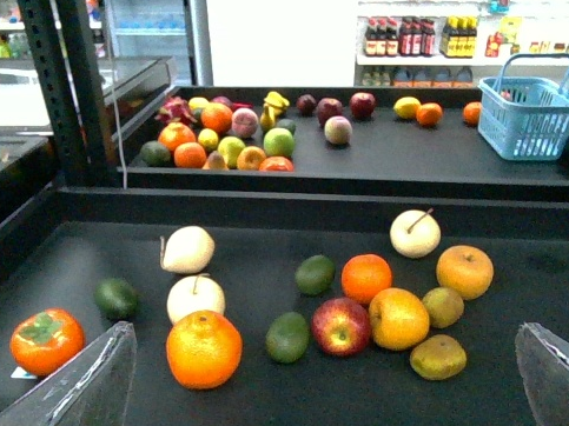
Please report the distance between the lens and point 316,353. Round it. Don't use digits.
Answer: sixty-six centimetres
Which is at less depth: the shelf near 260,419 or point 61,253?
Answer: the shelf near 260,419
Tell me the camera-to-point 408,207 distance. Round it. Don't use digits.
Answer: ninety-one centimetres
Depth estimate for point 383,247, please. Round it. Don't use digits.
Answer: eighty-nine centimetres
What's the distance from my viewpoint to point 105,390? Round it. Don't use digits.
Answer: eight centimetres
